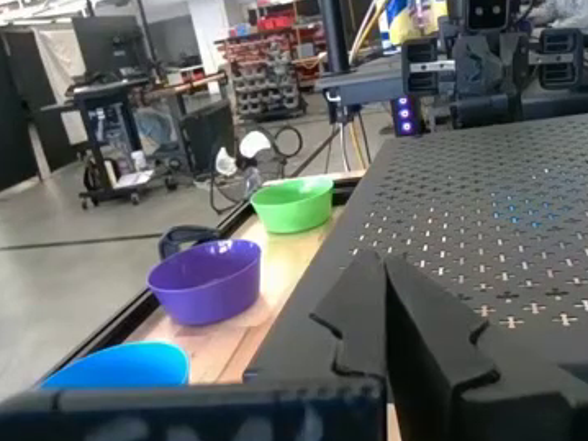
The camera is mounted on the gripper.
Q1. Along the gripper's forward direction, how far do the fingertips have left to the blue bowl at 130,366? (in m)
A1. Roughly 0.23m ahead of the tips.

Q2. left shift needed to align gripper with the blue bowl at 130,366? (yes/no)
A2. Yes

